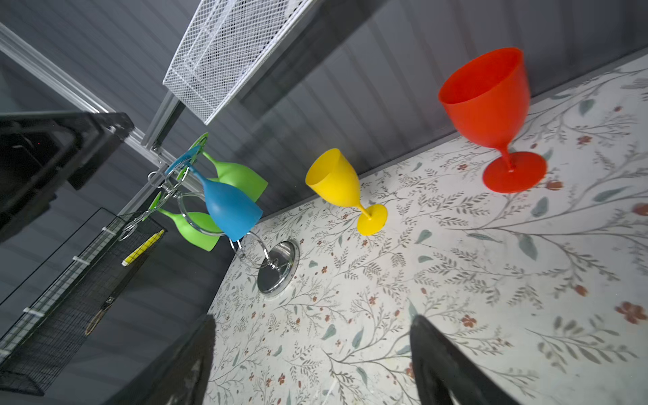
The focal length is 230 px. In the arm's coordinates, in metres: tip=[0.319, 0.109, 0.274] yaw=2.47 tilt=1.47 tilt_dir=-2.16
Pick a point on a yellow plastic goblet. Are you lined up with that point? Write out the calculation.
Yellow plastic goblet: pixel (331, 176)
Going straight down, the gripper lands: below the image
Error right in the image ≈ -0.032 m
Error up in the image ≈ 0.288 m
Image right, in the arm's axes = (cos(yaw), sin(yaw)) = (cos(2.47), sin(2.47)) = (-0.783, 0.622)
Image up, in the arm's axes = (-sin(yaw), cos(yaw)) = (-0.622, -0.783)
Move = error right × image right + error up × image up = -0.032 × (-0.783, 0.622) + 0.288 × (-0.622, -0.783) = (-0.154, -0.245) m
Goal = tip + move = (0.319, 0.109) + (-0.154, -0.245) = (0.165, -0.136) m
Distance to move = √((-0.154)² + (-0.245)²) = 0.289 m
Lined up (within 0.02 m)? 0.289 ≥ 0.02, so no
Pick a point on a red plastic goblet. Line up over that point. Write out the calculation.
Red plastic goblet: pixel (484, 95)
Going straight down, the gripper lands: below the image
Error right in the image ≈ 0.173 m
Error up in the image ≈ 0.208 m
Image right, in the arm's axes = (cos(yaw), sin(yaw)) = (cos(2.47), sin(2.47)) = (-0.783, 0.622)
Image up, in the arm's axes = (-sin(yaw), cos(yaw)) = (-0.622, -0.783)
Move = error right × image right + error up × image up = 0.173 × (-0.783, 0.622) + 0.208 × (-0.622, -0.783) = (-0.265, -0.055) m
Goal = tip + move = (0.319, 0.109) + (-0.265, -0.055) = (0.054, 0.054) m
Distance to move = √((-0.265)² + (-0.055)²) = 0.271 m
Already lined up (within 0.02 m)? 0.271 ≥ 0.02, so no
